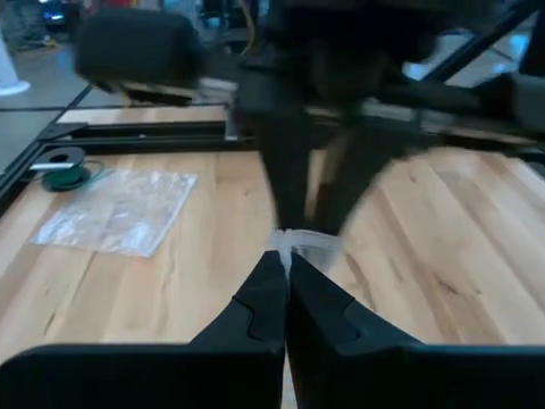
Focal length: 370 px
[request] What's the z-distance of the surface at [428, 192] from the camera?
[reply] It's roughly 49.8 centimeters from the lens.
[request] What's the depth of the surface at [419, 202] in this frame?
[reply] Roughly 47.9 centimeters from the viewpoint.
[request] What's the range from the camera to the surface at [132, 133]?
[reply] Looks like 59.7 centimeters.
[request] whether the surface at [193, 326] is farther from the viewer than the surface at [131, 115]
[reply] no
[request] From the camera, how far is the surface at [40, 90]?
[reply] Looks like 277.4 centimeters.
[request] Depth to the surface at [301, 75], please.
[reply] That's 13.3 centimeters.
